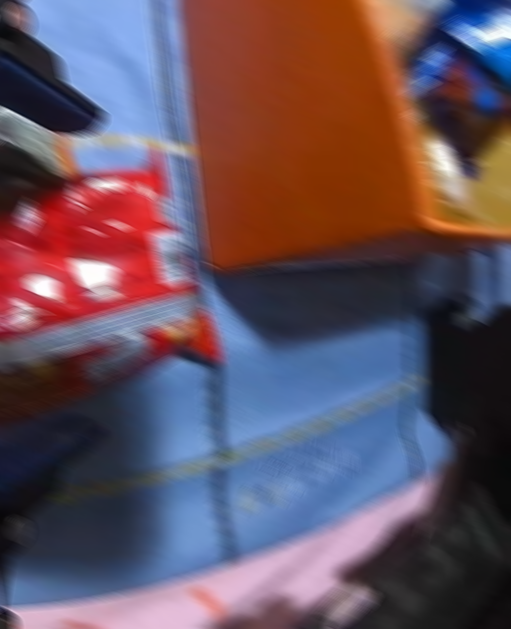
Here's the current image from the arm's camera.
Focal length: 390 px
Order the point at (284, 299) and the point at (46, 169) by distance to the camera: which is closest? the point at (46, 169)
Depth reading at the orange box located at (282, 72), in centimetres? 11.3 centimetres
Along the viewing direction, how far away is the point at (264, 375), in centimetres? 19.5 centimetres
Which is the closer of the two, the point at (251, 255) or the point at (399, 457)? the point at (251, 255)
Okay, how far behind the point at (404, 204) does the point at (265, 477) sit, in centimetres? 10.8 centimetres
